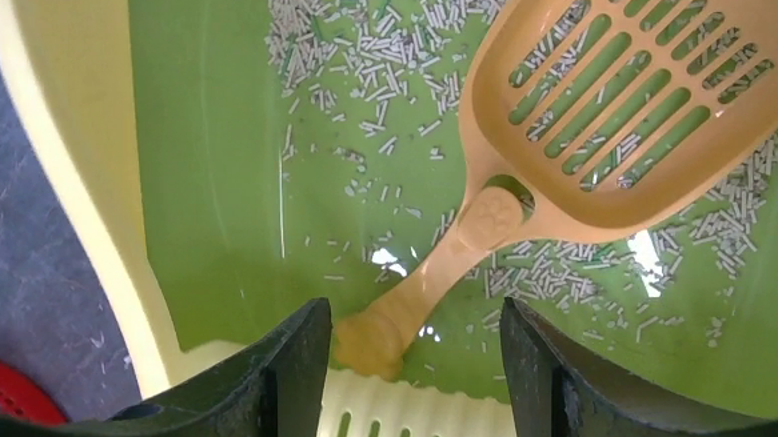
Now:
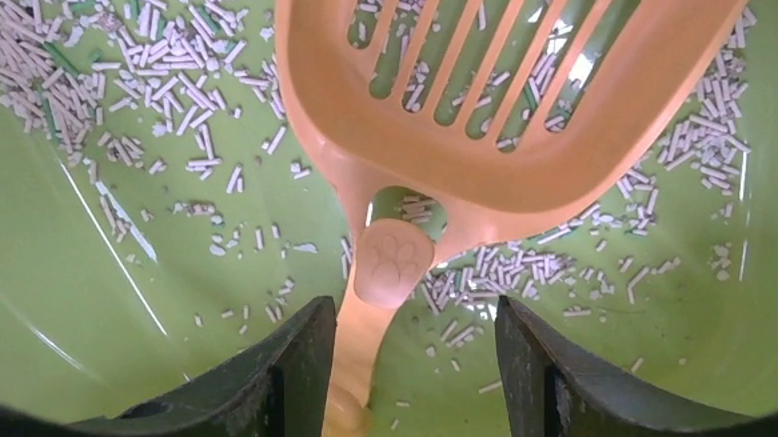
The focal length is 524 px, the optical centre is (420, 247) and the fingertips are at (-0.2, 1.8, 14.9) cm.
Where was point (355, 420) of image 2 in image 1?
[395, 357]
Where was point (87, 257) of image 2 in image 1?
[260, 162]
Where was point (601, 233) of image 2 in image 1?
[631, 277]
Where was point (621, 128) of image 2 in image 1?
[667, 195]
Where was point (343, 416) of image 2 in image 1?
[389, 350]
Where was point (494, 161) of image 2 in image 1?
[575, 192]
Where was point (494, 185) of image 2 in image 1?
[570, 204]
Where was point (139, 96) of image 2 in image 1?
[353, 67]
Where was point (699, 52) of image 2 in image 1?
[731, 157]
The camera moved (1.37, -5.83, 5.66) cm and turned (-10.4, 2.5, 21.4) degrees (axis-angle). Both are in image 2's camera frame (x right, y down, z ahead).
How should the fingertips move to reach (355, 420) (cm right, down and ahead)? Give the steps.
Same point in image 1: (395, 357)
Lens distortion: small
Without the rotation = (395, 357) rotated by (10.4, -2.5, -21.4) degrees = (397, 268)
Disparity in y = 268 - 420 = -152 px
Pixels from centre = 268 - 247 = 21 px
Depth = (focal length * move down - pixels from centre * move ahead) / disparity = (524 * (-5.83) - 21 * 5.66) / (-152) = (-3054.92 - 118.86) / (-152) = -3173.78 / (-152) = 20.9 cm
Right of the camera = (x - centre x) * depth / focal length = (355 - 420) * 20.9 / 524 = -2.6 cm
Down from the camera = (y - centre y) * depth / focal length = (420 - 247) * 20.9 / 524 = 6.9 cm
Offset = (right, down, depth) - fingertips = (-2.6, 6.9, 20.9) - (-0.2, 1.8, 14.9) = (-2.4, 5.1, 6.0) cm
Is that point where the fingertips would close? no
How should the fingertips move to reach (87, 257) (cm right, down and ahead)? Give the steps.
Same point in image 1: (260, 162)
Lens distortion: small
Without the rotation = (260, 162) rotated by (10.4, -2.5, -21.4) degrees = (189, 134)
Disparity in y = 134 - 257 = -123 px
Pixels from centre = 134 - 247 = -113 px
Depth = (focal length * move down - pixels from centre * move ahead) / disparity = (524 * (-5.83) - (-113) * 5.66) / (-123) = (-3054.92 - (-639.58)) / (-123) = -2415.34 / (-123) = 19.6 cm
Right of the camera = (x - centre x) * depth / focal length = (87 - 420) * 19.6 / 524 = -12.5 cm
Down from the camera = (y - centre y) * depth / focal length = (257 - 247) * 19.6 / 524 = 0.4 cm
Offset = (right, down, depth) - fingertips = (-12.5, 0.4, 19.6) - (-0.2, 1.8, 14.9) = (-12.3, -1.4, 4.7) cm
Is that point where the fingertips would close? no
